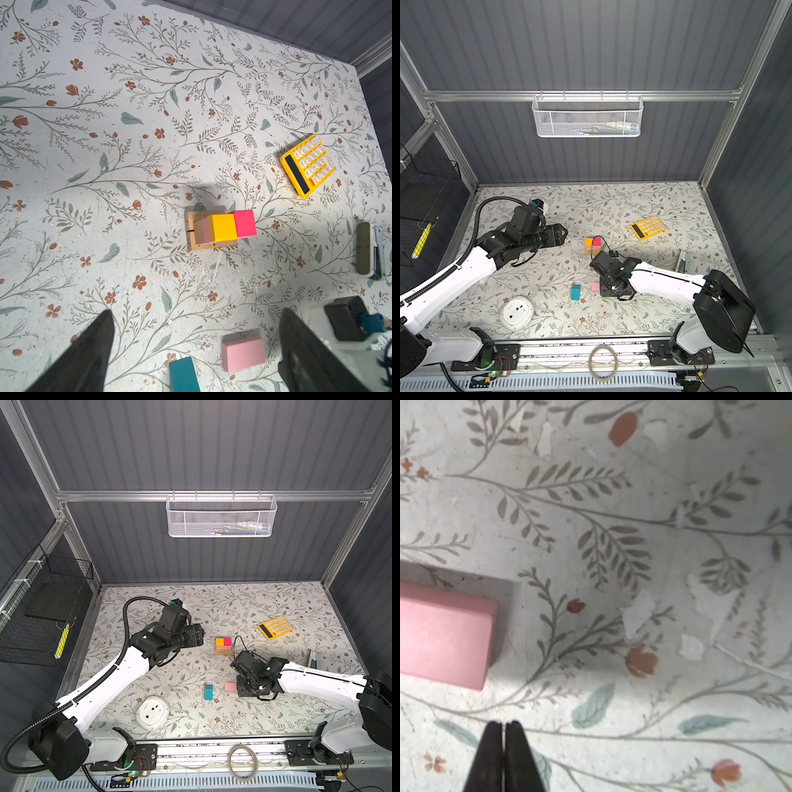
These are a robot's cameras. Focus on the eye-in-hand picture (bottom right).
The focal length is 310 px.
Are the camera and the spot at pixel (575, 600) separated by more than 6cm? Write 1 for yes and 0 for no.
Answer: 1
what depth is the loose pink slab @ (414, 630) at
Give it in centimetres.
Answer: I'd estimate 9.8cm.
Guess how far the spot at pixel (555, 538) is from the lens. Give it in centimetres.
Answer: The depth is 11.2cm.
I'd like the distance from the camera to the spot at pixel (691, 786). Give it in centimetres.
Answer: The camera is 15.1cm from the spot at pixel (691, 786).
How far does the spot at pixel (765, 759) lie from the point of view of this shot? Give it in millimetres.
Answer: 151mm or so.
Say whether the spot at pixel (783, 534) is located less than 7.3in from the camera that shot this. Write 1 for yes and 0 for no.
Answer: 1
